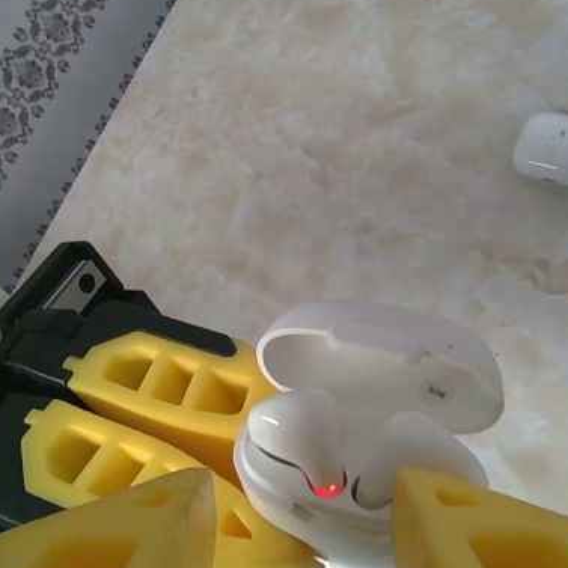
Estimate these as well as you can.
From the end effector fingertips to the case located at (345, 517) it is 1.1 cm.
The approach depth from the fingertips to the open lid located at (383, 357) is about 1.8 cm.
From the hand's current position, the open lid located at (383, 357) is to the right.
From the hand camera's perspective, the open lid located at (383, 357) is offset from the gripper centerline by 1.4 cm up.
